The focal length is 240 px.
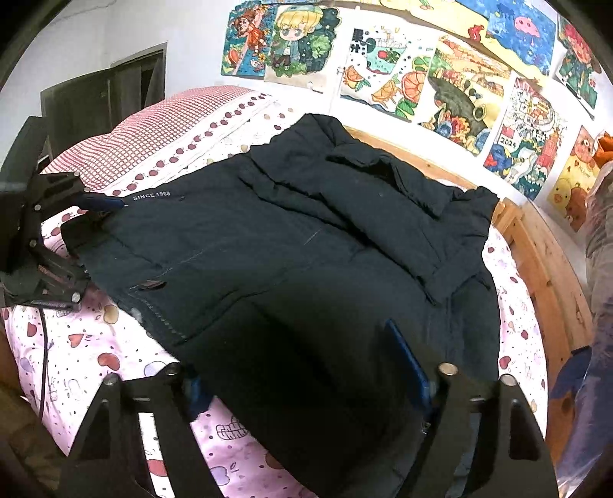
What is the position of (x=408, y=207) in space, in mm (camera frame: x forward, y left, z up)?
(315, -147, 76)

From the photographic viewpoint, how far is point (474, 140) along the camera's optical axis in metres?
0.541

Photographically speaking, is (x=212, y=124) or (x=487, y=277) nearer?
(x=487, y=277)

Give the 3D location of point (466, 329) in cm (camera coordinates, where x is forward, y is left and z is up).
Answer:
(22.9, -19.3, -8.4)

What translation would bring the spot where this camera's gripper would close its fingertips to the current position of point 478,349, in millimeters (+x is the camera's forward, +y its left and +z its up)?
(73, -194, -66)

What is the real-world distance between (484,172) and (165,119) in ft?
3.023

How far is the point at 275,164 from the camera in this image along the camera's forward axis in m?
0.344

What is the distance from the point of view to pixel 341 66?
57.3 cm

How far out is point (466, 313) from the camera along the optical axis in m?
0.245

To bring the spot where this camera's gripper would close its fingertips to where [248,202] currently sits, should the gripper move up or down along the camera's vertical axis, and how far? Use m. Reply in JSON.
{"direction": "up", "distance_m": 0.113}

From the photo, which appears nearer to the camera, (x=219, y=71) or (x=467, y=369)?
(x=467, y=369)

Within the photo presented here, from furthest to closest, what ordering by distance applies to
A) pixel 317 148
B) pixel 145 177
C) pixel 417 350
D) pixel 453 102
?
pixel 453 102 > pixel 317 148 > pixel 145 177 > pixel 417 350

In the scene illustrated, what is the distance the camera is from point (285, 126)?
49.7 centimetres

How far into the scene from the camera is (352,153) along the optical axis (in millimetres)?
378

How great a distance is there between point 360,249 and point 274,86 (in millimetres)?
790

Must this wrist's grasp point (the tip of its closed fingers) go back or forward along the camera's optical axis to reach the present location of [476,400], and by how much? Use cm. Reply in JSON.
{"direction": "back", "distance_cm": 7.9}

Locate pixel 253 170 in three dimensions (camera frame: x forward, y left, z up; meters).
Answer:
(0.340, 0.084, 0.139)

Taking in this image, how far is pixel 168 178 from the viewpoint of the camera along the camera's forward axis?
34.0 centimetres

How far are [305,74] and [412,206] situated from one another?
67.1cm

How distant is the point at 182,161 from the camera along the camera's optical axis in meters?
0.363

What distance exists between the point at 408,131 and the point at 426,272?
1.940 feet

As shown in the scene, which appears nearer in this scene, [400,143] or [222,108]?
[222,108]

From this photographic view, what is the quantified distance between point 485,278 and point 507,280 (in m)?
0.123

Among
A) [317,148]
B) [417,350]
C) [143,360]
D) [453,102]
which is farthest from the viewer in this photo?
[453,102]

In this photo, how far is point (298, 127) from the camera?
453mm

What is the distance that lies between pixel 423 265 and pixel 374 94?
63.3 centimetres

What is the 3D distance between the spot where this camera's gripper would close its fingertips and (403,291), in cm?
15.0
